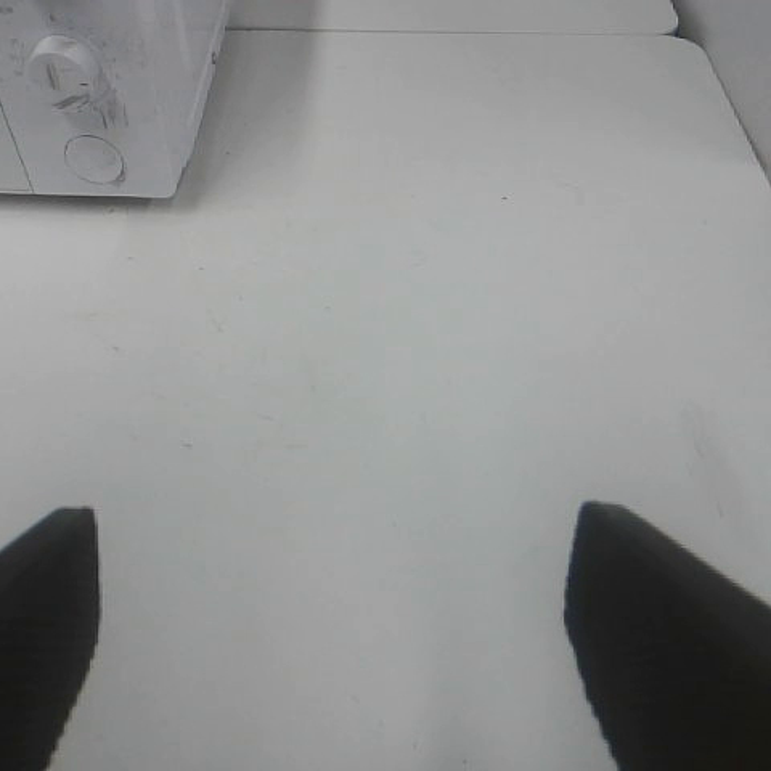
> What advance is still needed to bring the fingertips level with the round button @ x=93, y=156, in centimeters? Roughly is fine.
41 cm forward.
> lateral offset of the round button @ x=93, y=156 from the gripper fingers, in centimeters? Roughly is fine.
From here, 14 cm left.
